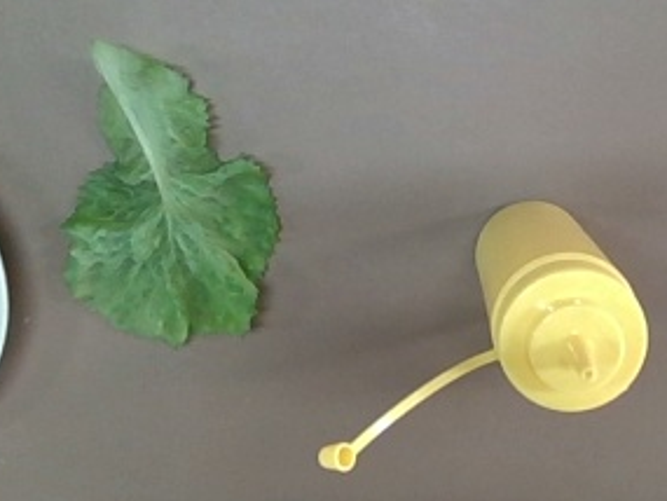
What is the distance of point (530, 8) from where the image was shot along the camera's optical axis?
1.606ft

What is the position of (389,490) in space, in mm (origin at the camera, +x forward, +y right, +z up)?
(562, 35, -148)

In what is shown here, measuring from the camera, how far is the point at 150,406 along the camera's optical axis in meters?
0.565

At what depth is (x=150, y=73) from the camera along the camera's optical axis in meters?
0.496

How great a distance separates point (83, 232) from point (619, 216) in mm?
302

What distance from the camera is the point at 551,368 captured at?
35.7cm

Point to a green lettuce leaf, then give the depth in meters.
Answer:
(172, 209), 0.513 meters

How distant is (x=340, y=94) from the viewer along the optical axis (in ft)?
1.678

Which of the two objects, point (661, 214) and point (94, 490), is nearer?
point (661, 214)

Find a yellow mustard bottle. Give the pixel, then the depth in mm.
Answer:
[565,305], 352 mm

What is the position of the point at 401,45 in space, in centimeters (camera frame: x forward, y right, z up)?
(50.2, 3.8, 11.4)

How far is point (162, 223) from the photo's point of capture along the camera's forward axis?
0.517 meters

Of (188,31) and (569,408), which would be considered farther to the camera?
(188,31)

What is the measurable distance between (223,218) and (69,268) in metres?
0.090

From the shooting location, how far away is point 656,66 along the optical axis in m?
0.489

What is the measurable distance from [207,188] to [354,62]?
0.352 ft

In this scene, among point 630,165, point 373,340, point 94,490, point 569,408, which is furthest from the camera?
point 94,490

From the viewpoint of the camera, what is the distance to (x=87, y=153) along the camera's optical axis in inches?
21.04

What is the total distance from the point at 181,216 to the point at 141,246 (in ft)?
0.090
